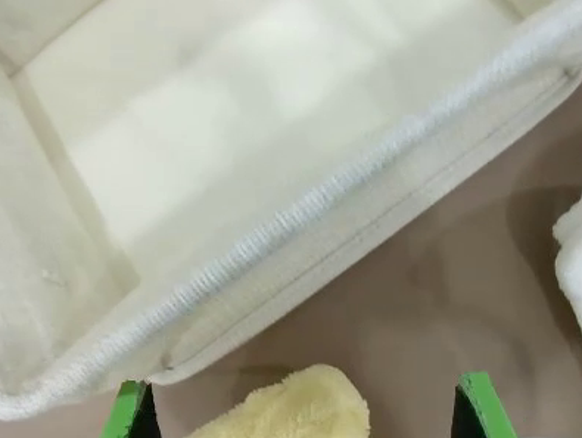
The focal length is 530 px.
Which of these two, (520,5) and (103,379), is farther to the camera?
(520,5)

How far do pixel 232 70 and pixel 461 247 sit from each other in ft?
0.474

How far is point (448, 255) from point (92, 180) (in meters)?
0.184

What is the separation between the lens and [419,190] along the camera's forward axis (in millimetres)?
242

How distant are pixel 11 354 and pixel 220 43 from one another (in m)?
0.191

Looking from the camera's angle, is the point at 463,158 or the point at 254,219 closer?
the point at 254,219

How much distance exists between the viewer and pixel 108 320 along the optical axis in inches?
5.20

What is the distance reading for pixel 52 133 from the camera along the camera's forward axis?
275mm

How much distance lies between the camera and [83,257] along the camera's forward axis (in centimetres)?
23.2

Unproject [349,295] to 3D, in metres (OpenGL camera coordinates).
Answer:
(0.027, -0.036, -0.246)

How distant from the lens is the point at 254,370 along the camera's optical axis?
0.813ft

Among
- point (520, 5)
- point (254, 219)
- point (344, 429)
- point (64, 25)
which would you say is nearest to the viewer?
point (254, 219)

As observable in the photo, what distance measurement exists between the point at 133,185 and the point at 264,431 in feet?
0.477

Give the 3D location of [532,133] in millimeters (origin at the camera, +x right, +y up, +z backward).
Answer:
(120, 43, -245)

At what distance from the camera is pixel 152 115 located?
27.0 centimetres

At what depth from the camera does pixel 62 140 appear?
275 millimetres

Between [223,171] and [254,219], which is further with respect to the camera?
[223,171]

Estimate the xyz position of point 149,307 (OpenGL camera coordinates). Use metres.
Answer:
(-0.034, -0.021, -0.123)

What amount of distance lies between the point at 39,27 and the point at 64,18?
1.6 centimetres

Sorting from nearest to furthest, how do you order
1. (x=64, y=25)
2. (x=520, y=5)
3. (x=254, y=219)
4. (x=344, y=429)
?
(x=254, y=219), (x=344, y=429), (x=520, y=5), (x=64, y=25)

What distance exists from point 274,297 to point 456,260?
86 mm

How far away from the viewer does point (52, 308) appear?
17.4cm

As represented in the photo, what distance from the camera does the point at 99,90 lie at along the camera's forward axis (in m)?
0.276
